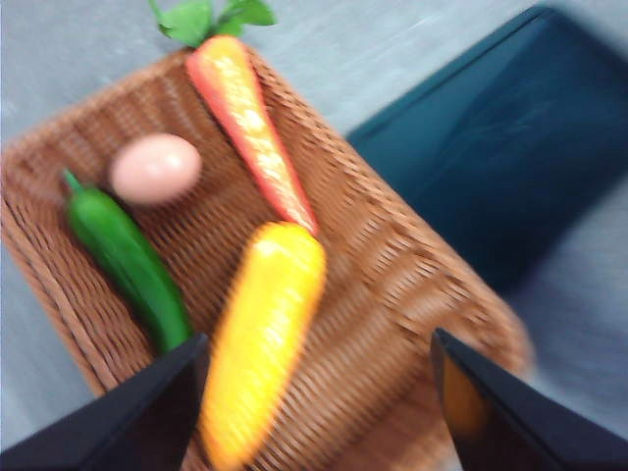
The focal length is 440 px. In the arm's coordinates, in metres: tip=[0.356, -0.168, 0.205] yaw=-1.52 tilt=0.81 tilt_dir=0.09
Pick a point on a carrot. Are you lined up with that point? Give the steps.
Carrot: at (249, 123)
Spot straight below the gripper: (335, 403)
Error right in the image ≈ -0.052 m
Error up in the image ≈ 0.167 m
Image right, in the arm's axes = (cos(yaw), sin(yaw)) = (cos(-1.52), sin(-1.52)) = (0.051, -0.999)
Image up, in the arm's axes = (-sin(yaw), cos(yaw)) = (0.999, 0.051)
Move = error right × image right + error up × image up = -0.052 × (0.051, -0.999) + 0.167 × (0.999, 0.051) = (0.164, 0.060) m
New position = tip + move = (0.356, -0.168) + (0.164, 0.060) = (0.520, -0.108) m
Length of the move = √(0.164² + 0.060²) = 0.175 m
Lined up (within 0.02 m)? 0.175 ≥ 0.02, so no
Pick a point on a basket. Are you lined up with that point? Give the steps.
Basket: at (392, 294)
Spot straight below the gripper: (335, 403)
Error right in the image ≈ 0.038 m
Error up in the image ≈ 0.065 m
Image right, in the arm's axes = (cos(yaw), sin(yaw)) = (cos(-1.52), sin(-1.52)) = (0.051, -0.999)
Image up, in the arm's axes = (-sin(yaw), cos(yaw)) = (0.999, 0.051)
Move = error right × image right + error up × image up = 0.038 × (0.051, -0.999) + 0.065 × (0.999, 0.051) = (0.067, -0.035) m
New position = tip + move = (0.356, -0.168) + (0.067, -0.035) = (0.423, -0.203) m
Length of the move = √(0.067² + (-0.035)²) = 0.076 m
Lined up (within 0.02 m)? 0.076 ≥ 0.02, so no
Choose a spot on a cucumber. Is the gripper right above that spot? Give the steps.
Cucumber: at (127, 259)
Spot straight below the gripper: (335, 403)
Error right in the image ≈ -0.127 m
Error up in the image ≈ 0.082 m
Image right, in the arm's axes = (cos(yaw), sin(yaw)) = (cos(-1.52), sin(-1.52)) = (0.051, -0.999)
Image up, in the arm's axes = (-sin(yaw), cos(yaw)) = (0.999, 0.051)
Move = error right × image right + error up × image up = -0.127 × (0.051, -0.999) + 0.082 × (0.999, 0.051) = (0.075, 0.131) m
New position = tip + move = (0.356, -0.168) + (0.075, 0.131) = (0.431, -0.037) m
Length of the move = √(0.075² + 0.131²) = 0.151 m
Lined up (within 0.02 m)? 0.151 ≥ 0.02, so no
